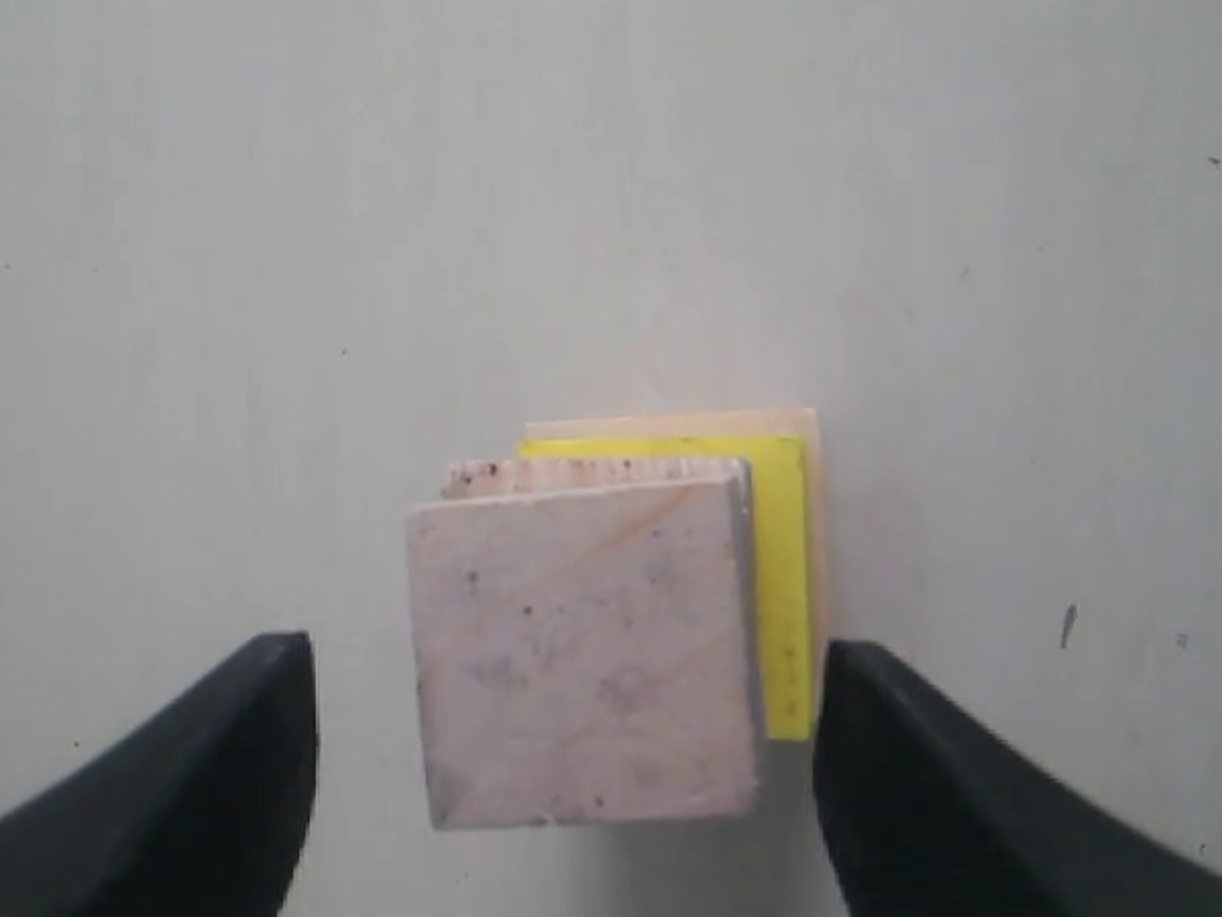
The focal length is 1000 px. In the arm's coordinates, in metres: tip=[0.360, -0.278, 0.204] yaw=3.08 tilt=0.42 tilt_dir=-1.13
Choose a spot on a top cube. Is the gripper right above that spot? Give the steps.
Top cube: pixel (589, 653)
Spot straight below the gripper: (580, 710)
Offset right in the image: about 0.001 m
Offset up in the image: about 0.007 m
Image right, in the arm's axes = (cos(yaw), sin(yaw)) = (cos(3.08), sin(3.08)) = (-0.998, 0.062)
Image up, in the arm's axes = (-sin(yaw), cos(yaw)) = (-0.062, -0.998)
Move = offset right * image right + offset up * image up = 0.001 * (-0.998, 0.062) + 0.007 * (-0.062, -0.998) = (-0.001, -0.007) m
New position = tip + move = (0.360, -0.278) + (-0.001, -0.007) = (0.359, -0.285) m
Length of the move = sqrt((-0.001)^2 + (-0.007)^2) = 0.007 m
Lined up (within 0.02 m)? 0.007 < 0.02, so yes
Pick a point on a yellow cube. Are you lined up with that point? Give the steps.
Yellow cube: pixel (789, 591)
Spot straight below the gripper: (580, 710)
Offset right in the image: about 0.024 m
Offset up in the image: about 0.003 m
Image right, in the arm's axes = (cos(yaw), sin(yaw)) = (cos(3.08), sin(3.08)) = (-0.998, 0.062)
Image up, in the arm's axes = (-sin(yaw), cos(yaw)) = (-0.062, -0.998)
Move = offset right * image right + offset up * image up = 0.024 * (-0.998, 0.062) + 0.003 * (-0.062, -0.998) = (-0.024, -0.002) m
New position = tip + move = (0.360, -0.278) + (-0.024, -0.002) = (0.336, -0.280) m
Length of the move = sqrt((-0.024)^2 + (-0.002)^2) = 0.024 m
Lined up (within 0.02 m)? 0.024 >= 0.02, so no
